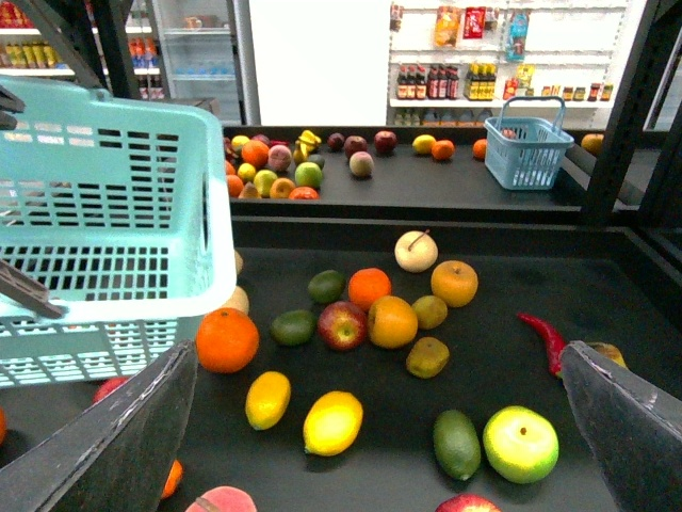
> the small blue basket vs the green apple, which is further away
the small blue basket
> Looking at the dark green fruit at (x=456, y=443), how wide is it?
approximately 2.1 inches
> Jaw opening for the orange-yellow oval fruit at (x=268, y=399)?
approximately 2.3 inches
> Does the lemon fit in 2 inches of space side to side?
no
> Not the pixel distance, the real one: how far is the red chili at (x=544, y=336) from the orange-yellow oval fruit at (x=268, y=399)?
approximately 18.4 inches
